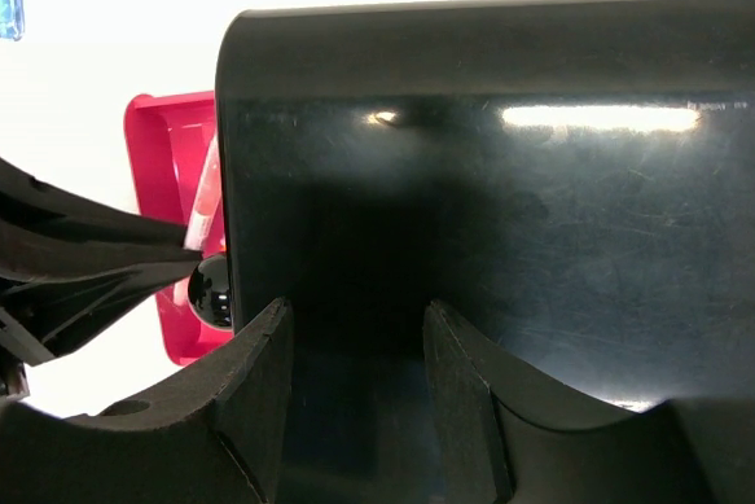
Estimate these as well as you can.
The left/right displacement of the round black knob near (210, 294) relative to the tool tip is 55mm to the left.
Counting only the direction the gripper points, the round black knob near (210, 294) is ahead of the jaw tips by 25mm.
